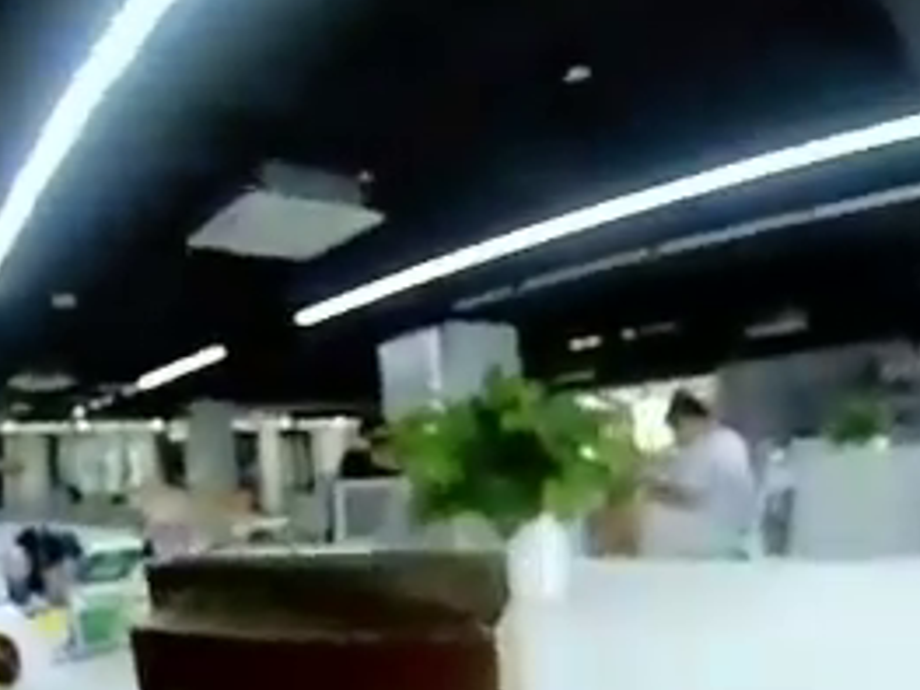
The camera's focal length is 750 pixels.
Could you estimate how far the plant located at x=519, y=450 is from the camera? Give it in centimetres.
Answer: 97
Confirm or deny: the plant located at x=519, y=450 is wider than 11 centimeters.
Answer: yes
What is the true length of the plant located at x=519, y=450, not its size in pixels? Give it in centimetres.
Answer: 30
